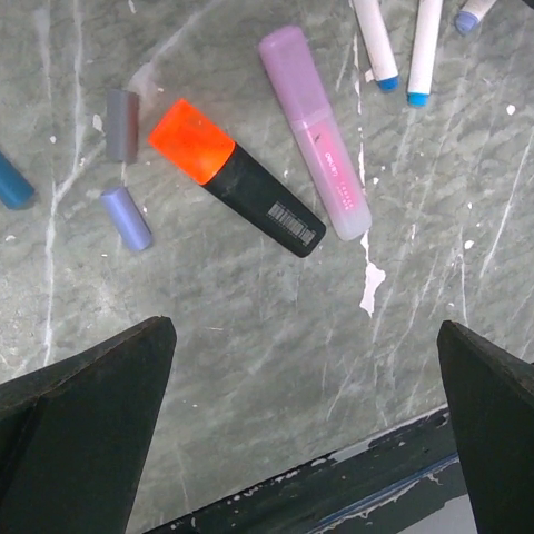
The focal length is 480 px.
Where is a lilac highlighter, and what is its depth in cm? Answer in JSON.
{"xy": [285, 49], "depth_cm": 22.4}
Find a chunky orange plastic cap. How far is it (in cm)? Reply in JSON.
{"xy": [193, 144], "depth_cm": 22.2}
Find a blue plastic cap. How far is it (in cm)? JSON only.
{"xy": [465, 21], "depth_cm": 27.5}
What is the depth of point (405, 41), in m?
0.27
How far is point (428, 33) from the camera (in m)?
0.27
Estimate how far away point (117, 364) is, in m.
0.11
